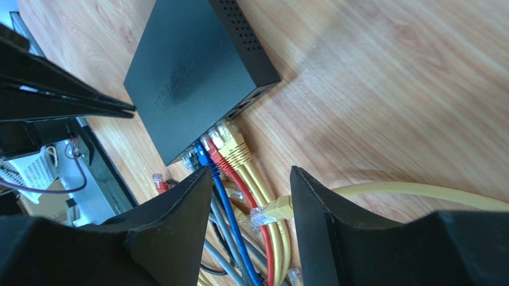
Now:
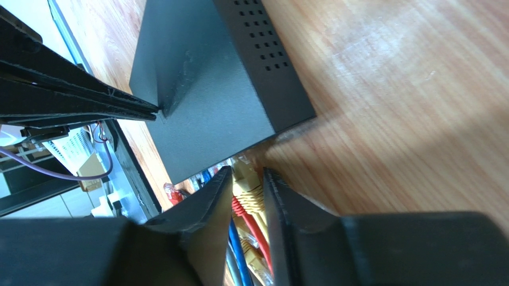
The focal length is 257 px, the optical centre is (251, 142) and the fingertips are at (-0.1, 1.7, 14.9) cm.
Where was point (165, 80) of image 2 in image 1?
[164, 72]
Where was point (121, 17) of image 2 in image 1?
[110, 31]
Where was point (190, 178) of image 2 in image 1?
[181, 155]
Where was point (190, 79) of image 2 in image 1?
[189, 65]
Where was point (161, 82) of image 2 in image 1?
[159, 74]
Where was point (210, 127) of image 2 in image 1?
[206, 98]
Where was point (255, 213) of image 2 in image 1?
[241, 165]
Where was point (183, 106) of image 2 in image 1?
[181, 88]
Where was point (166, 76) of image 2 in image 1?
[166, 68]
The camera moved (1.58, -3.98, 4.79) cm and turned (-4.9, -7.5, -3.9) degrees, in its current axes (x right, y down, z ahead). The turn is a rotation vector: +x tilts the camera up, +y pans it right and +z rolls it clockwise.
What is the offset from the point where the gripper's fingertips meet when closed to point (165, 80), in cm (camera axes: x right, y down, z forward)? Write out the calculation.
Same point in image 1: (164, 72)
Lens distortion: small
Corrected for the turn = (164, 72) rotated by (4.9, 7.5, 3.9) degrees = (204, 46)
Shift in x = 204 − 165 = 39 px
Pixels from centre = 204 − 251 = -47 px
Depth = (focal length × move right − pixels from centre × move ahead) / shift = (257 × 1.58 − (-47) × 4.79) / 39 = (406.06 − (-225.13)) / 39 = 631.19 / 39 = 16.2 cm
Right of the camera = (x − centre x) × depth / focal length = (165 − 251) × 16.2 / 257 = -5.4 cm
Down from the camera = (y − centre y) × depth / focal length = (80 − 142) × 16.2 / 257 = -3.9 cm
Offset = (right, down, depth) − fingertips = (-5.4, -3.9, 16.2) − (-0.1, 1.7, 14.9) = (-5.3, -5.6, 1.3) cm
Is that point where the fingertips would close? no
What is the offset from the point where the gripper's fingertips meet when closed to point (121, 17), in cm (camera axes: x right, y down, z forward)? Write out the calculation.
Same point in image 1: (110, 31)
Lens distortion: small
Corrected for the turn = (110, 31) rotated by (4.9, 7.5, 3.9) degrees = (154, 3)
Shift in x = 154 − 121 = 33 px
Pixels from centre = 154 − 251 = -97 px
Depth = (focal length × move right − pixels from centre × move ahead) / shift = (257 × 1.58 − (-97) × 4.79) / 33 = (406.06 − (-464.63)) / 33 = 870.69 / 33 = 26.4 cm
Right of the camera ≈ -13.4 cm
Down from the camera ≈ -13.0 cm
Offset = (right, down, depth) − fingertips = (-13.4, -13.0, 26.4) − (-0.1, 1.7, 14.9) = (-13.3, -14.7, 11.5) cm
Is that point where the fingertips would close? no
